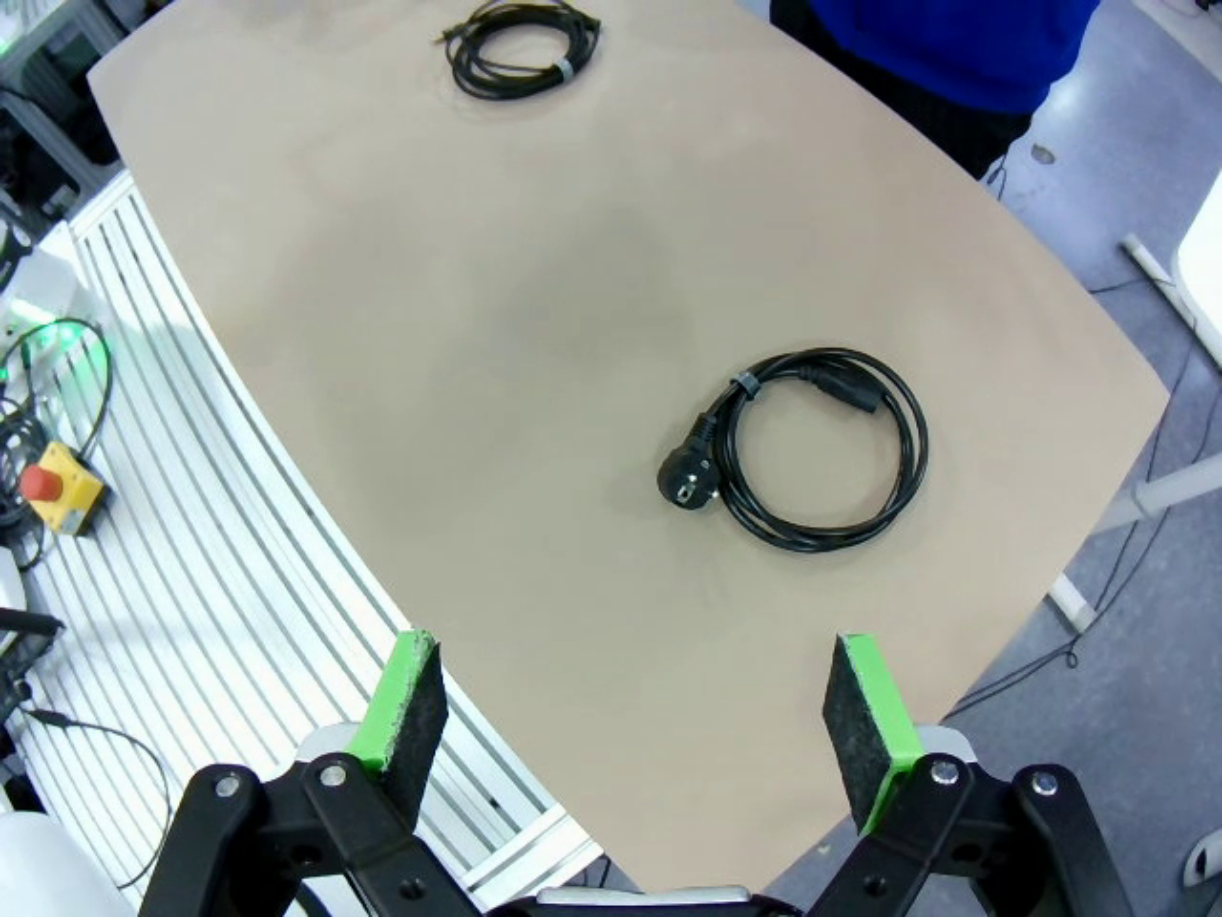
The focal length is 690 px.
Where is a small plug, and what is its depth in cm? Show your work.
Pixel: (690, 476)
Opposite edges: (663, 462), (715, 462)
Span in pixels = 715 − 663 = 52 px
True span ≈ 3.3 cm
Depth = focal length × true span ÷ span in pixels = 690 × 3.3 ÷ 52 = 43.8 cm
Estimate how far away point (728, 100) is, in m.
0.556
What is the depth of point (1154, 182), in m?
1.579
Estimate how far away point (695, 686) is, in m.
0.436
